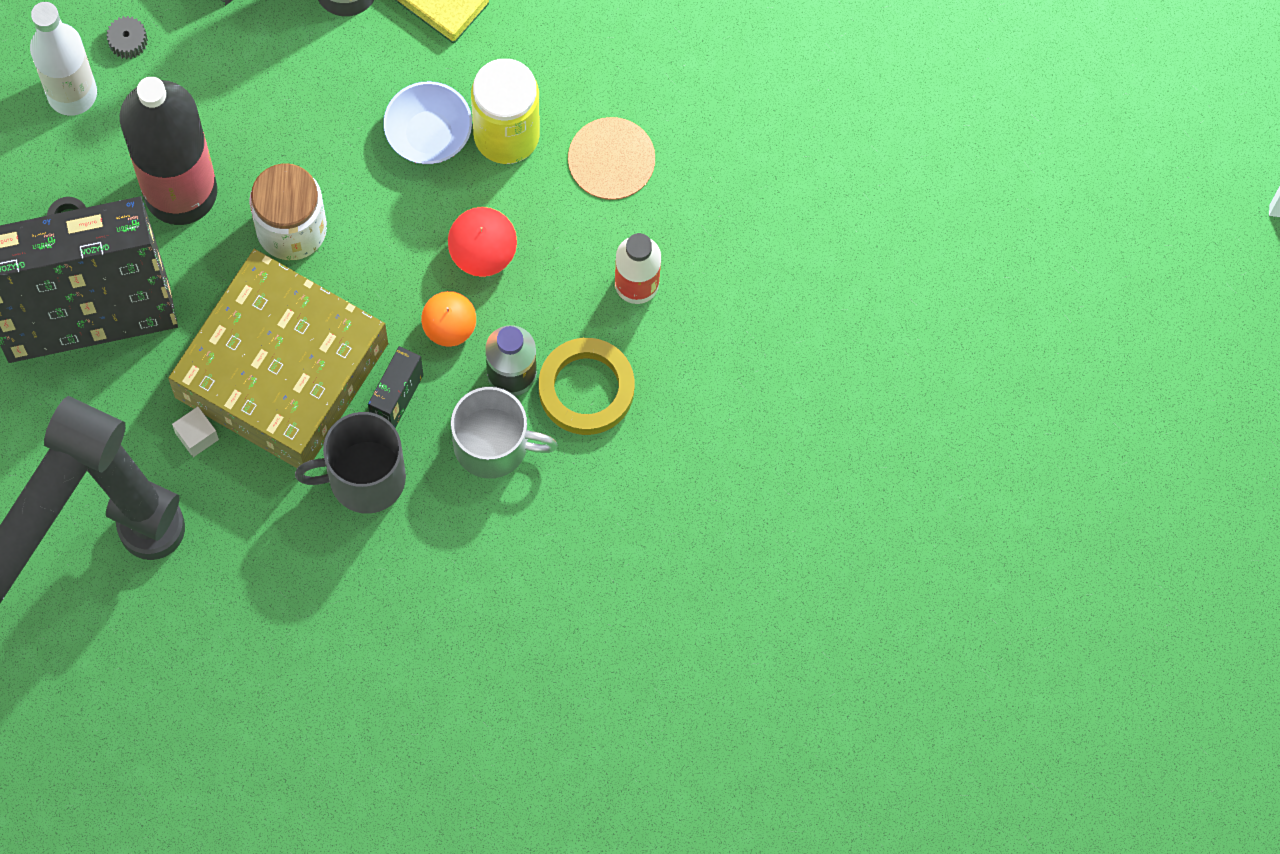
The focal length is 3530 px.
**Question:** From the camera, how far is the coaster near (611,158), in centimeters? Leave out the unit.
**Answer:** 420

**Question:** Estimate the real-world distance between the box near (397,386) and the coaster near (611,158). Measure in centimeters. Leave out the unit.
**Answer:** 40

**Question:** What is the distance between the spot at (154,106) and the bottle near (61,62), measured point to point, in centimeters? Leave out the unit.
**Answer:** 23

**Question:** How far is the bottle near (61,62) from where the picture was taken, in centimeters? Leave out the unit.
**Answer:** 407

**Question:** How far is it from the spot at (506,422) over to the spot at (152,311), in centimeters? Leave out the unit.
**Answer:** 43

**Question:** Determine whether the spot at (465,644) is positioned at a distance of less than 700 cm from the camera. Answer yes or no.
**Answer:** yes

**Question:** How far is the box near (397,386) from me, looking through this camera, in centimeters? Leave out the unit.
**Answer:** 404

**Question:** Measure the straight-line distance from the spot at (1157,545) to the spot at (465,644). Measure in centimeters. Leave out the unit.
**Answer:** 81

